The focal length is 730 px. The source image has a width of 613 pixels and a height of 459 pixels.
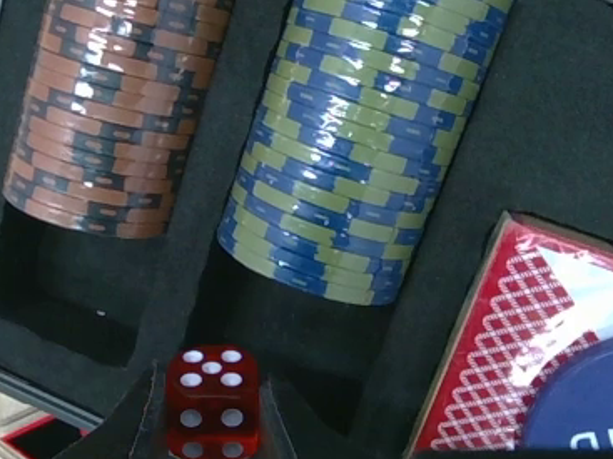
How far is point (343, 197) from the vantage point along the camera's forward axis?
0.133 metres

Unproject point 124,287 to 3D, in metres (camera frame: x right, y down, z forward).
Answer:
(-0.046, 0.015, 0.182)

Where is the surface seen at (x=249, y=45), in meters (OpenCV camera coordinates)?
(-0.012, -0.037, 0.146)

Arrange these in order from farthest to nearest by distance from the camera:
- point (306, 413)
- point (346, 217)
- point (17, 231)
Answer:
point (17, 231), point (346, 217), point (306, 413)

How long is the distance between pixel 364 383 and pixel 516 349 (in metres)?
0.034

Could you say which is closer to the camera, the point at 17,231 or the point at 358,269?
the point at 358,269

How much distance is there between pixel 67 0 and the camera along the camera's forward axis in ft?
0.449

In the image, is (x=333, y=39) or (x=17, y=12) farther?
(x=17, y=12)

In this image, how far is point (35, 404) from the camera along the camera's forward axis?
173 mm

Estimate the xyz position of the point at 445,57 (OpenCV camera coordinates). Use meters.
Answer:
(0.024, -0.030, 0.128)

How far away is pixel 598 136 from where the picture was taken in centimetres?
13.9

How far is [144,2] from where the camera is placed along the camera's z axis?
13.5 centimetres

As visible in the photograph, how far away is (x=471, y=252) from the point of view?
0.483ft

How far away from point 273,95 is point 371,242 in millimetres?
33

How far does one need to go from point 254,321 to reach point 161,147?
0.173 feet

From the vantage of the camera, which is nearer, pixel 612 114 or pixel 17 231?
pixel 612 114

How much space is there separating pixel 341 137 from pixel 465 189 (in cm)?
3.0

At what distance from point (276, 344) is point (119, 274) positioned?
43mm

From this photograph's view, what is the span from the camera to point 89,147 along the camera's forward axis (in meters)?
0.141

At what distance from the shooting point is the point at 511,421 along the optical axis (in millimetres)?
144

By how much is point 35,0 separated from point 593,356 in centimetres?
13.3

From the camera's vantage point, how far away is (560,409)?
5.44 inches

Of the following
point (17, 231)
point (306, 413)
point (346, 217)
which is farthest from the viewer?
point (17, 231)
